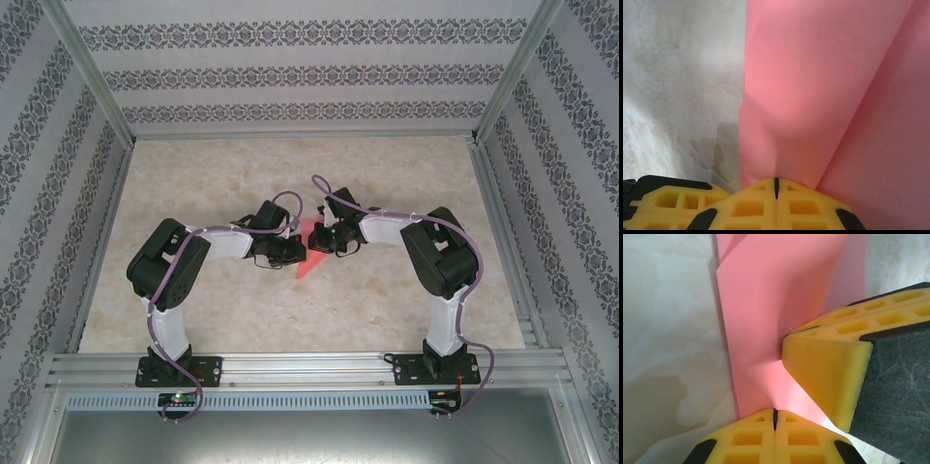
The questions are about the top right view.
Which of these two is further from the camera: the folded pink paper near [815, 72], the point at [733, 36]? the point at [733, 36]
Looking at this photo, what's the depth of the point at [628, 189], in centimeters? approximately 9.5 centimeters
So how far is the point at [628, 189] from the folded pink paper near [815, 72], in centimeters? approximately 10.8 centimeters
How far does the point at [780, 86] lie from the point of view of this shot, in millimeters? approximately 81 millimeters
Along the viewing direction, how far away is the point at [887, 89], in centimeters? approximately 5.8 centimeters
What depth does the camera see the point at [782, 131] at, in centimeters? approximately 8.5 centimeters
